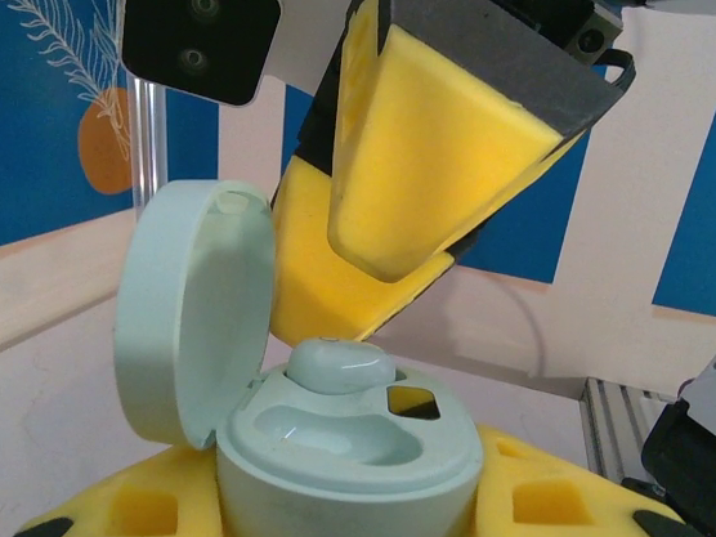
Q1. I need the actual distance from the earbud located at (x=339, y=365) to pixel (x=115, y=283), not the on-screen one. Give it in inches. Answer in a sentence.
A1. The real-world distance between the earbud located at (x=339, y=365) and pixel (x=115, y=283) is approximately 33.3 in.

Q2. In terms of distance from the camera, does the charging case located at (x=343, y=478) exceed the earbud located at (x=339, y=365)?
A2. no

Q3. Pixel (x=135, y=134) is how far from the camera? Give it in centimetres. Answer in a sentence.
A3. From the lens, pixel (x=135, y=134) is about 80.1 cm away.

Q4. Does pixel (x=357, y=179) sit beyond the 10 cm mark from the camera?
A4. no

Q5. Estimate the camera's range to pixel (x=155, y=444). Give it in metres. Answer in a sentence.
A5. In this image, the depth of pixel (x=155, y=444) is roughly 0.500 m.

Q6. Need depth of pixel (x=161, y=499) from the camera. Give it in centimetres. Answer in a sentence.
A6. The distance between the lens and pixel (x=161, y=499) is 6.7 cm.

